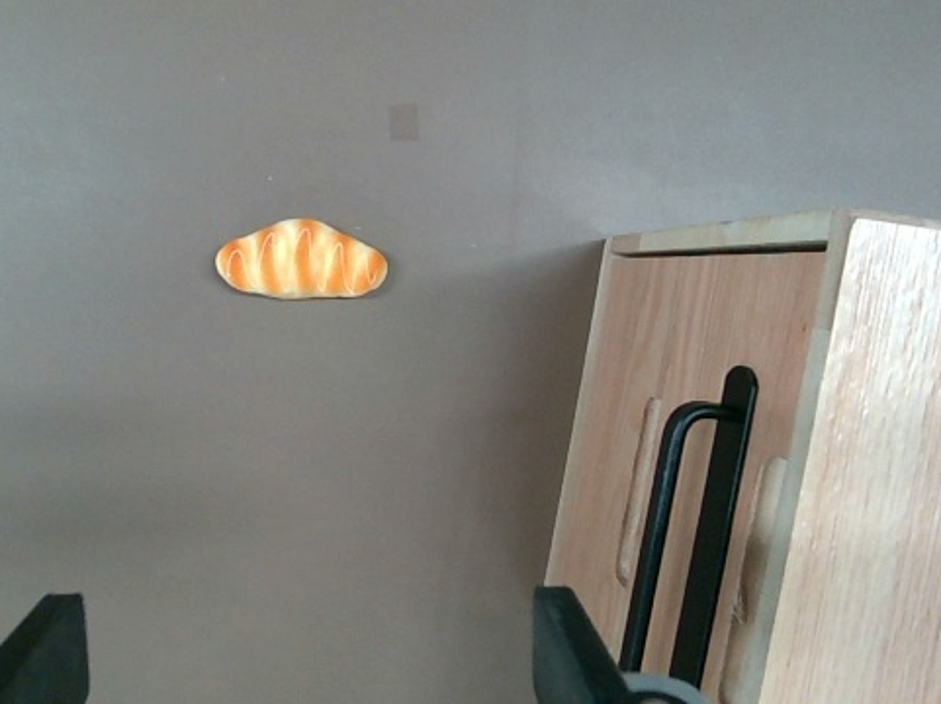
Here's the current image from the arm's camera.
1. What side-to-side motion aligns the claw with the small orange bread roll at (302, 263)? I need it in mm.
32 millimetres to the left
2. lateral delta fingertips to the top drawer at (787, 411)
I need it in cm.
20 centimetres to the right
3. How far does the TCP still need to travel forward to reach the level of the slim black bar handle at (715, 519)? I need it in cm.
Approx. 20 centimetres
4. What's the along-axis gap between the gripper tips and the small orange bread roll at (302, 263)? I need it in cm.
Approx. 44 centimetres
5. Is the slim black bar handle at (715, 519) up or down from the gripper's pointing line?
Down
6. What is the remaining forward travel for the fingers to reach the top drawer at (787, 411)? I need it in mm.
Approx. 168 millimetres
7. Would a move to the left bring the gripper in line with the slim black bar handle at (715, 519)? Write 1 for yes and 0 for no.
0
